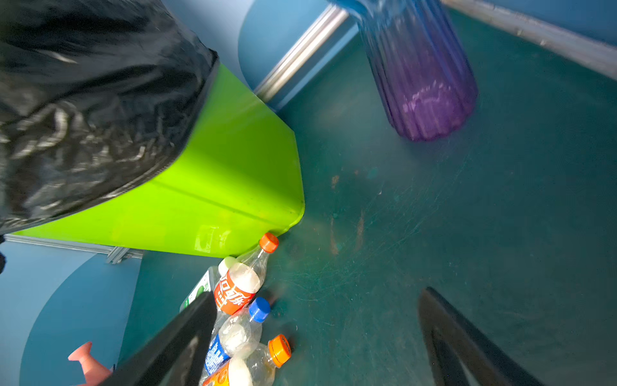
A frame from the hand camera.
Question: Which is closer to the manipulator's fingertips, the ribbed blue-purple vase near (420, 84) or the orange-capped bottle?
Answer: The ribbed blue-purple vase.

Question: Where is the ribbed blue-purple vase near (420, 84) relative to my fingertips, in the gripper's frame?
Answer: Right by 11.5 cm, up by 6.7 cm, forward by 17.5 cm.

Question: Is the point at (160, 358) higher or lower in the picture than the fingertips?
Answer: Lower.

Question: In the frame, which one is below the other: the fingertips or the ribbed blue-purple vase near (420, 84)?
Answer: The fingertips.

